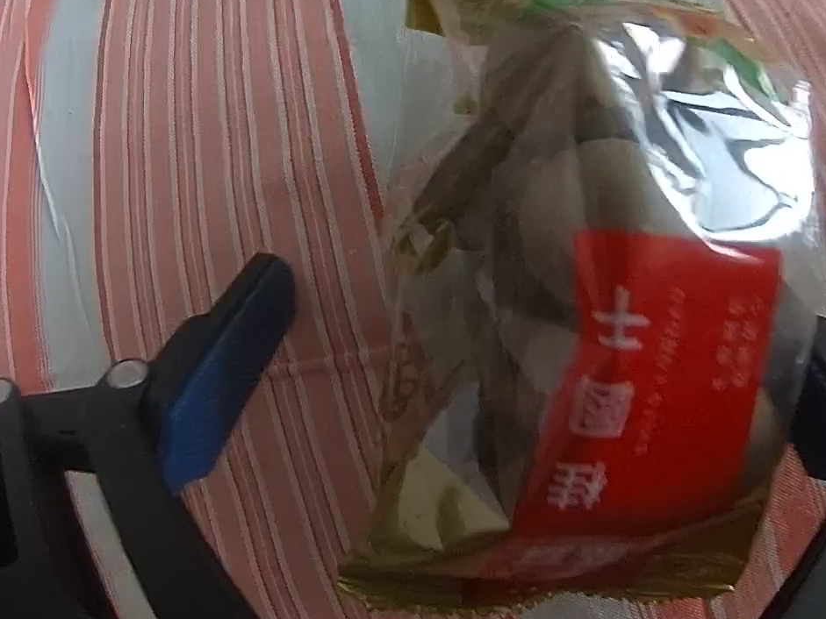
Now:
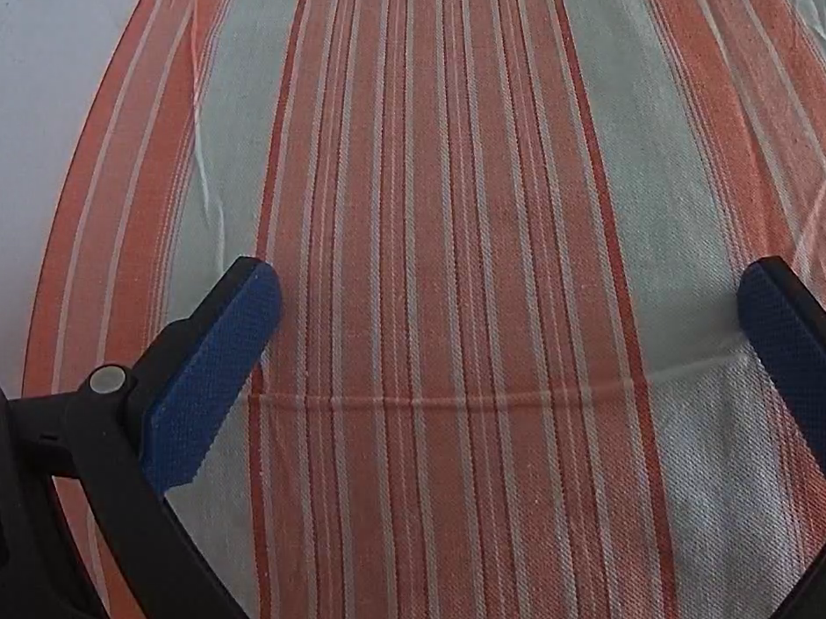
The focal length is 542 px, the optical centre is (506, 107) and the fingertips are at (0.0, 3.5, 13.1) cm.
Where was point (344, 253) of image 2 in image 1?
[157, 249]
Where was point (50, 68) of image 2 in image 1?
out of view
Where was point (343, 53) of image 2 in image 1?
[141, 51]
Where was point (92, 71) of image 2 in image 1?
out of view
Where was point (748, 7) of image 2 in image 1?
out of view
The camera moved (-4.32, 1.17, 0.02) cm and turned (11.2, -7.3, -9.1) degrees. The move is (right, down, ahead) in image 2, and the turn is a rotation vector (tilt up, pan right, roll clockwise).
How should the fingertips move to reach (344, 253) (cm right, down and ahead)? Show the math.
In image 1: (157, 249)
Lens distortion: too large to triangulate
Depth ≈ 11.5 cm
Right of the camera ≈ -3.7 cm
Down from the camera ≈ 3.3 cm
Offset = (right, down, depth) - fingertips = (-3.7, 3.3, 11.5) - (0.0, 3.5, 13.1) = (-3.7, -0.2, -1.6) cm
Would the fingertips close on that exact spot? maybe
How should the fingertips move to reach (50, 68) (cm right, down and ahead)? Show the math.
In image 1: out of view, so can't triangulate
Depth ≈ 11.7 cm
Right of the camera ≈ -13.5 cm
Down from the camera ≈ -1.2 cm
Offset = (right, down, depth) - fingertips = (-13.5, -1.2, 11.7) - (0.0, 3.5, 13.1) = (-13.5, -4.7, -1.4) cm
Would the fingertips close on that exact spot? no
